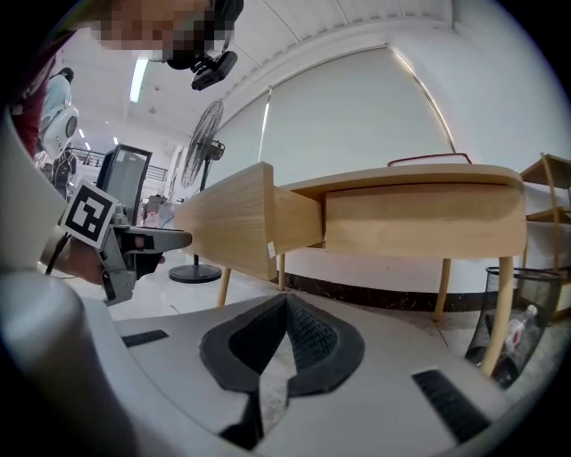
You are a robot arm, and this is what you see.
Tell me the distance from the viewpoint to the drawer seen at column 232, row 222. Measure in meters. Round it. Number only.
0.15
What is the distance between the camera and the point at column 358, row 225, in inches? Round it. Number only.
9
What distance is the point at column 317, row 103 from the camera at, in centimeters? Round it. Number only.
106
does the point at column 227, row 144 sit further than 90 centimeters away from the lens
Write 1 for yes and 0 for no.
1
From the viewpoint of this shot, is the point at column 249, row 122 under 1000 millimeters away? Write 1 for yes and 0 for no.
0
